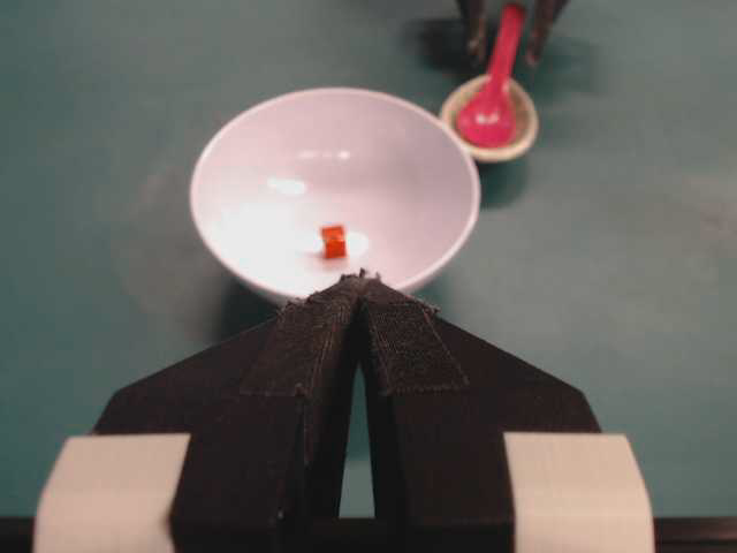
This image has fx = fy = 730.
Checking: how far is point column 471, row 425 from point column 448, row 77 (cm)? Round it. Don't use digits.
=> forty-one centimetres
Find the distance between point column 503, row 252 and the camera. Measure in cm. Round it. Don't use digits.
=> thirty-eight centimetres
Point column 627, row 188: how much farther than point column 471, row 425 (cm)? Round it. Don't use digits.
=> thirty-three centimetres
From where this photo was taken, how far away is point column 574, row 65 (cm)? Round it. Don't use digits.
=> forty-seven centimetres
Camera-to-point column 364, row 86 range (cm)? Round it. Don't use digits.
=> forty-six centimetres
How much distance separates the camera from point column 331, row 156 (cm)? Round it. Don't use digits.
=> thirty-nine centimetres
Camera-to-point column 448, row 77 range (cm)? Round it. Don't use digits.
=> forty-six centimetres
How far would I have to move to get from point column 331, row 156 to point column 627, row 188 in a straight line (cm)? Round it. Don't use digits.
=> seventeen centimetres
